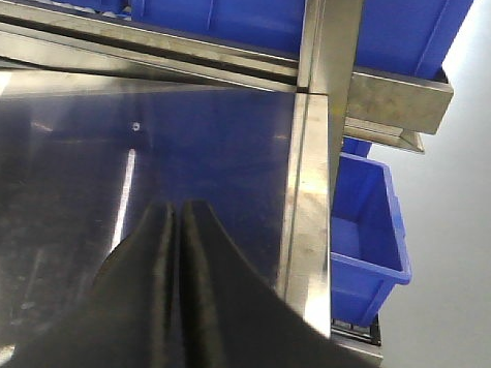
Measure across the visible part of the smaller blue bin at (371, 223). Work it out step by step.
Real size ≈ 38.3 cm
Opposite edges: (371, 161), (371, 322)
Size in the image = 322 − 161 = 161 px
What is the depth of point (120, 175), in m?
0.511
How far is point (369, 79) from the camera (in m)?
0.673
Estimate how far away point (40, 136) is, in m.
0.572
